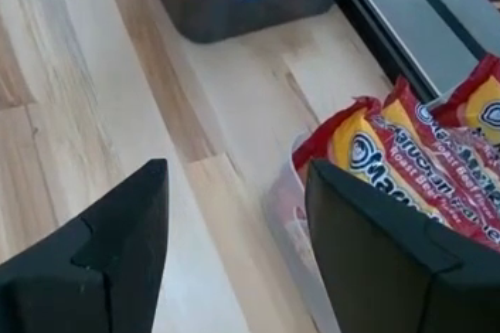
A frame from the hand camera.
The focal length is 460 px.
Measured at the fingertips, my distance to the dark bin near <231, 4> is 0.292 m.
